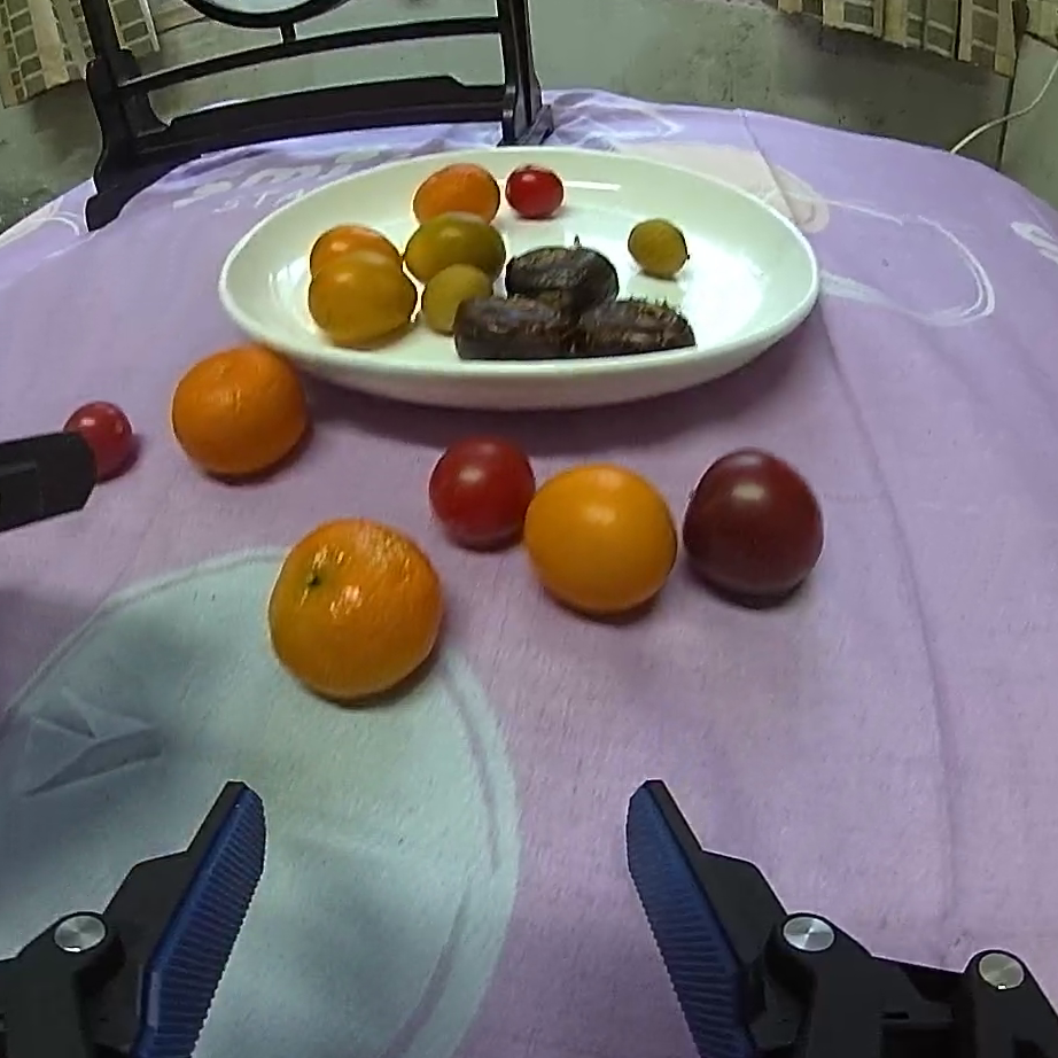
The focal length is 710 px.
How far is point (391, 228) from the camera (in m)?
0.335
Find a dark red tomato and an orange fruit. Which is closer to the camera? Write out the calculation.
Dark red tomato: at (479, 482), depth ≈ 18.9 cm
Orange fruit: at (358, 601), depth ≈ 15.8 cm
Depths: 15.8 < 18.9
Closer: orange fruit
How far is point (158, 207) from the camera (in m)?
0.448
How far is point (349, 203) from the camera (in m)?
0.332
